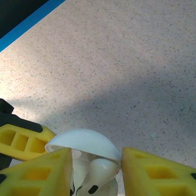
Q1. How far do the arm's fingertips sit from the earbud located at (104, 172) (mm)?
A1. 13mm

